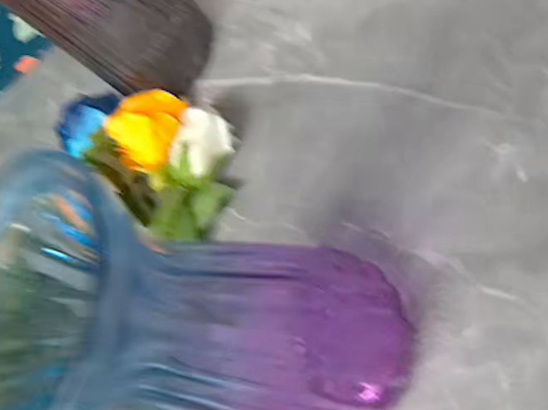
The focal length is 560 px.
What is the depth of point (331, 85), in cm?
42.3
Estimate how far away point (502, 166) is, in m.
0.335
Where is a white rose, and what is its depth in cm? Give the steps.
Position in the image: (201, 145)
Edges: (187, 169), (217, 115)
Apparent size = sqrt((217 - 187)**2 + (169 - 115)**2) = 62 px
Actual size ~ 4.6 cm
Depth = focal length * actual size / apparent size = 560 * 4.6 / 62 = 41.5 cm
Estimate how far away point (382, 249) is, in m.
0.363
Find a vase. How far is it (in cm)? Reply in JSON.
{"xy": [112, 13], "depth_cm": 43.7}
